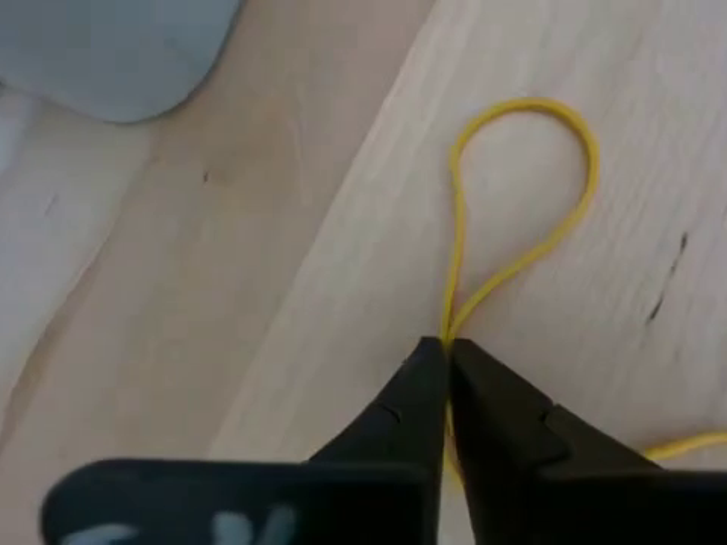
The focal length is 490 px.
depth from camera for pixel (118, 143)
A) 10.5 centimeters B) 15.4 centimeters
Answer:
A)
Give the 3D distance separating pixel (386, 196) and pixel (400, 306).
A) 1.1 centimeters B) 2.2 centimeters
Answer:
B)
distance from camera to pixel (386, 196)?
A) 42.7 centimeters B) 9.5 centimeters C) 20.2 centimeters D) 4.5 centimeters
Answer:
B)
